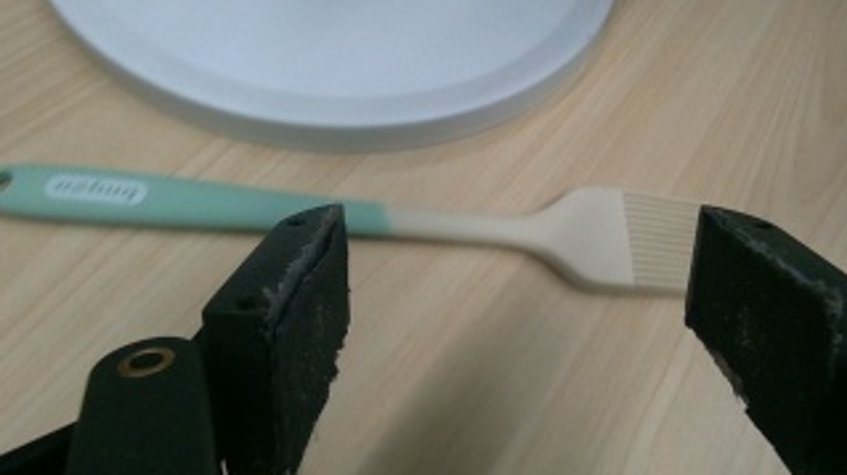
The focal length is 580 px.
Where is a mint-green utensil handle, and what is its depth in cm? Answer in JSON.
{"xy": [57, 192], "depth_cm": 14.6}
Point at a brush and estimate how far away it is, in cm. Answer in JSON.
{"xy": [609, 234], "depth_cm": 16.5}
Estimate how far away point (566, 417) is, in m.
0.145
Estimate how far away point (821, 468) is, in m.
0.073
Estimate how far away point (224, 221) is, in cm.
15.2
